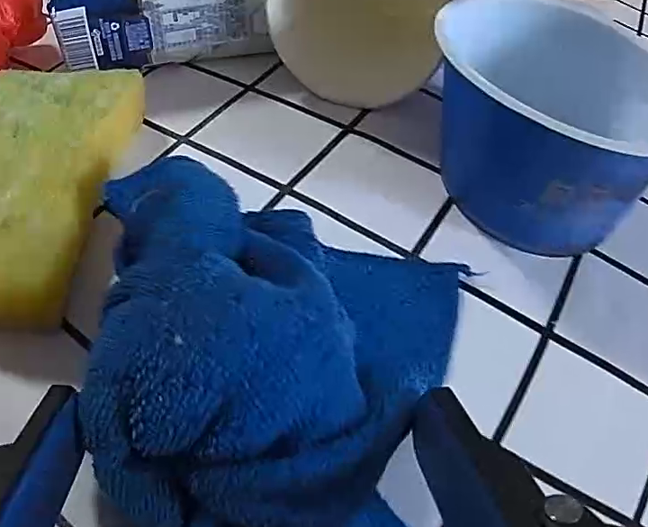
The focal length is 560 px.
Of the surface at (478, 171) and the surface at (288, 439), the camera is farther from the surface at (478, 171).
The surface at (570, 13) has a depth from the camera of 166 mm.
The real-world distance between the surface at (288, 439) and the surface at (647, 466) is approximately 100 mm.
